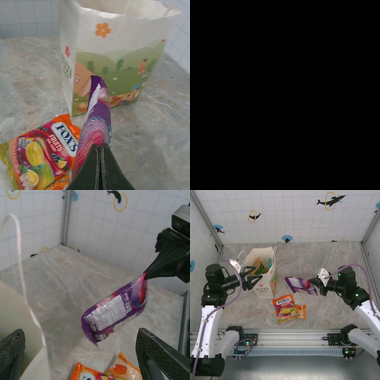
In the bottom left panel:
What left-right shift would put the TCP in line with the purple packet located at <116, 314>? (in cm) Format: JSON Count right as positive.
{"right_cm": 6.7}
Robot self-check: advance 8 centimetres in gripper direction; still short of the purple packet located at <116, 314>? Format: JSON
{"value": true}
